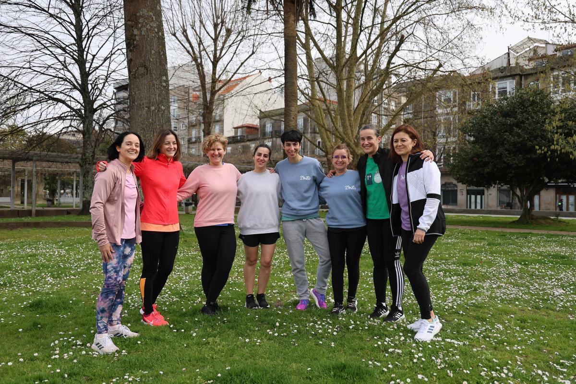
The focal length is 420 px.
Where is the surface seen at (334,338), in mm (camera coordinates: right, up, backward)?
(502, -1585, -4594)

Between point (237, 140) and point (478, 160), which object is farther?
point (237, 140)

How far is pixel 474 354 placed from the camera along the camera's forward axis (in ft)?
13.6

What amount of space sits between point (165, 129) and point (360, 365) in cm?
343

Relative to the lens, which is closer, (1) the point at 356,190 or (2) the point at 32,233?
(1) the point at 356,190

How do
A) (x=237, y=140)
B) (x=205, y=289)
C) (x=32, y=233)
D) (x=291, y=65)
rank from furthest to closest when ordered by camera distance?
(x=237, y=140) → (x=32, y=233) → (x=291, y=65) → (x=205, y=289)

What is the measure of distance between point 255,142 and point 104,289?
60802mm

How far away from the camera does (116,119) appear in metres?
22.8

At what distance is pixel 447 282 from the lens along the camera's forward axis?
814 centimetres

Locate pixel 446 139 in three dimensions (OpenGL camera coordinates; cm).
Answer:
(1441, 473, -3847)

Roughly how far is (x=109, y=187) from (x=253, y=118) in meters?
20.5

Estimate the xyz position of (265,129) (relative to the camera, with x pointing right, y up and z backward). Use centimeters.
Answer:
(-333, 909, -6191)

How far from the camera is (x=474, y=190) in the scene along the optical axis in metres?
48.5

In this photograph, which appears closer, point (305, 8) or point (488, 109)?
point (305, 8)

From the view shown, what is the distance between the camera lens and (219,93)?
30.4 meters

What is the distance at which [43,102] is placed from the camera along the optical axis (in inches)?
828

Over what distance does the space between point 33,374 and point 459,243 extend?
1364 centimetres

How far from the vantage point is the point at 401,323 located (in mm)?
5145

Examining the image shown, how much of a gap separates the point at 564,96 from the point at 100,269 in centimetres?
1814

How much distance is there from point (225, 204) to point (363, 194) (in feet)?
5.77

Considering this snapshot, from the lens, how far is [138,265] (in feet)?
30.5

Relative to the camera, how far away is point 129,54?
8641 mm

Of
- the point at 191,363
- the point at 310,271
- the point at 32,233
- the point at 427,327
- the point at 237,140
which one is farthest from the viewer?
the point at 237,140
